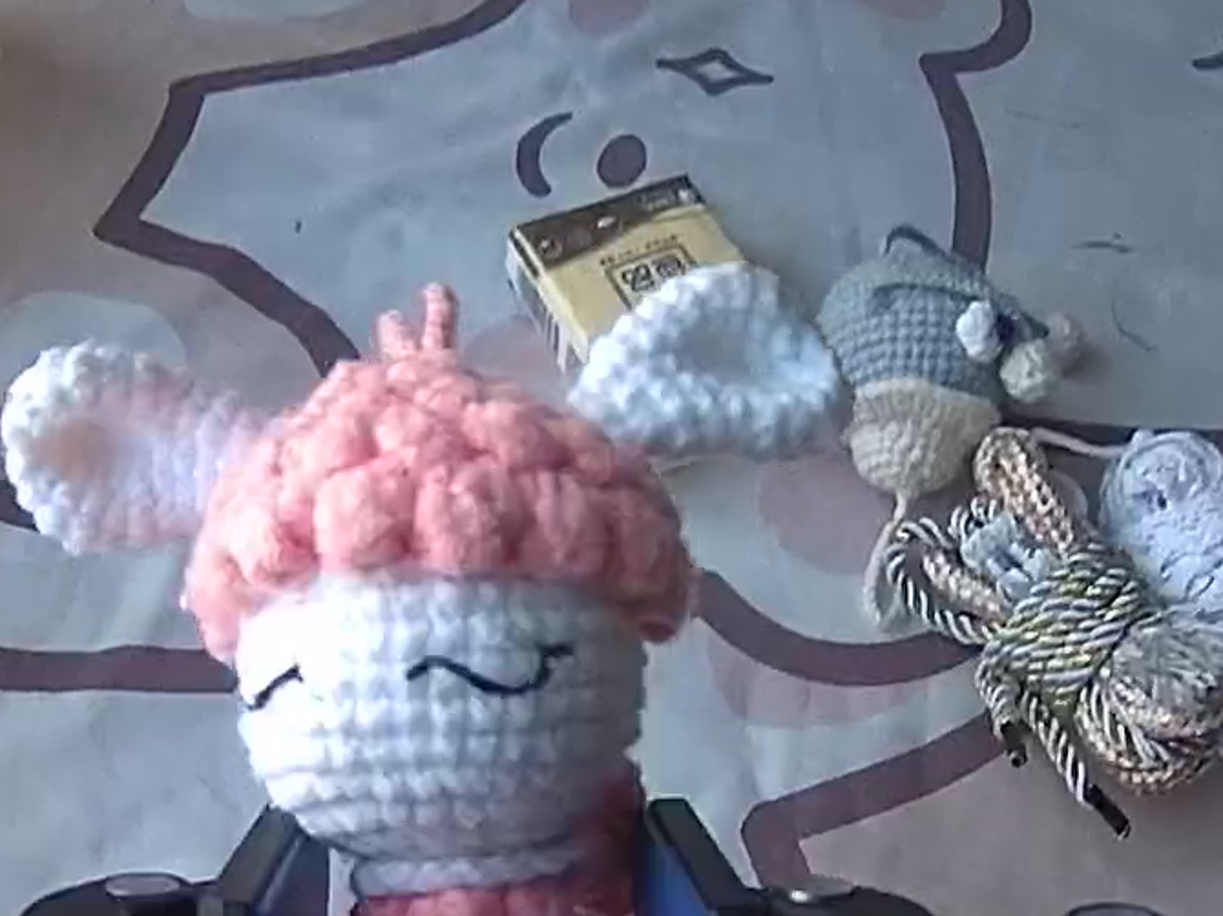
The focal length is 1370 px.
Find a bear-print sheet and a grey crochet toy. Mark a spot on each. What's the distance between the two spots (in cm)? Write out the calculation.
Bear-print sheet: at (196, 83), depth: about 42.2 cm
Grey crochet toy: at (926, 338), depth: about 31.5 cm
Offset in the image plane: about 22.3 cm
Depth offset = 42.2 - 31.5 = 10.7 cm
Distance = sqrt(offset in the image plane^2 + depth offset^2) = sqrt(22.3^2 + 10.7^2) = 24.7 cm
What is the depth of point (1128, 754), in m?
0.271
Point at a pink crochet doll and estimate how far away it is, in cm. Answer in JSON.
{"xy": [440, 568], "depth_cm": 13.0}
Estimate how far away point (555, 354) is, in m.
0.362
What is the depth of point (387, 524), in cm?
12.9
